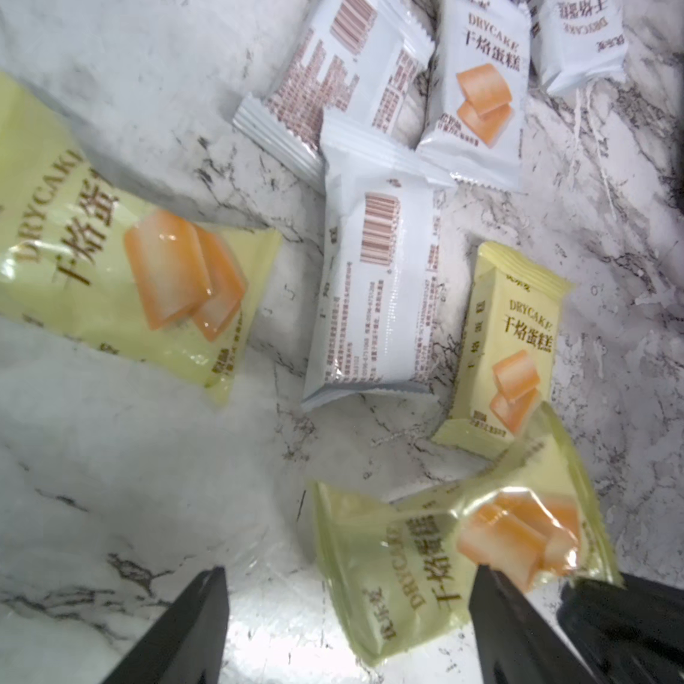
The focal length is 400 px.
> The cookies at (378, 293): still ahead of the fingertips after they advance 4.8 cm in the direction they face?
Yes
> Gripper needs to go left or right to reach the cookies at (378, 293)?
Right
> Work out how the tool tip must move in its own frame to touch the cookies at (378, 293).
1.1 cm to the right / 4.7 cm up / 6.4 cm forward
